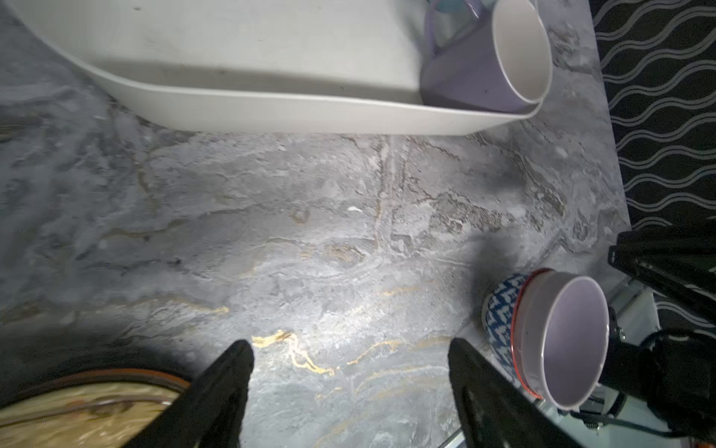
- Camera-to-spot at pixel 345,51 range (m)? Tell me briefly.
- About 0.236 m from the camera.
- So how far away from us is the spot at pixel 85,51 in this picture (m)? Tell me briefly.
- Estimated at 0.154 m.
- Next, the distance between the spot at pixel 72,352 and the spot at pixel 345,51. In m, please. Answer in a sentence.
- That's roughly 0.282 m.
- The spot at pixel 325,77 is how far from the camera (m)? Tell me briefly.
- Around 0.225 m.
- How much distance separates the camera from the spot at pixel 200,124 (m)? Answer in a sentence.
- Its depth is about 0.157 m.
